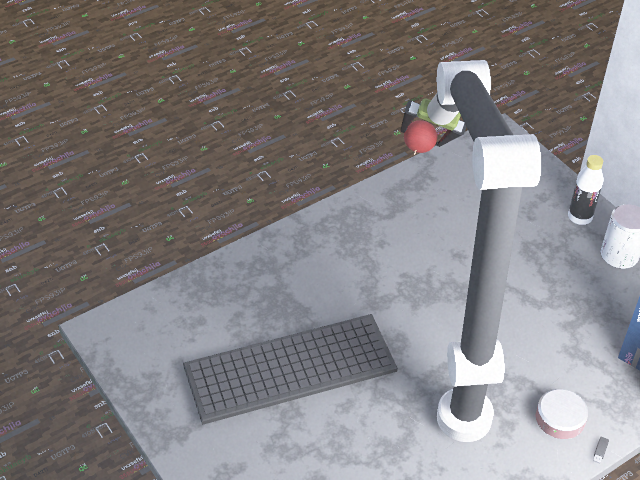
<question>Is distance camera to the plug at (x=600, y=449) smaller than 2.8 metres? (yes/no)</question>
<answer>Yes.</answer>
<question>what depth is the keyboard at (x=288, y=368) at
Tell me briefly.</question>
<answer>The camera is 1.99 metres from the keyboard at (x=288, y=368).</answer>
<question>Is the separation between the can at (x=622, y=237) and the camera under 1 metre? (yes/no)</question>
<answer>No.</answer>
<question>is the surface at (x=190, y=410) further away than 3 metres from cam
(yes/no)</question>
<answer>No.</answer>
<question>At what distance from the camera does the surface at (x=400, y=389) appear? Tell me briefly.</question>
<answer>The surface at (x=400, y=389) sits about 1.99 metres away.</answer>
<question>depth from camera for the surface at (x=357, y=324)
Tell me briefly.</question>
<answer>Looks like 2.06 metres.</answer>
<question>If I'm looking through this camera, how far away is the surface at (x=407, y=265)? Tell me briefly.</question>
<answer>Depth: 2.18 metres.</answer>
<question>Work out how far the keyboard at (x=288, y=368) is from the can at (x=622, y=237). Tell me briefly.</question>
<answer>Approximately 0.68 metres.</answer>
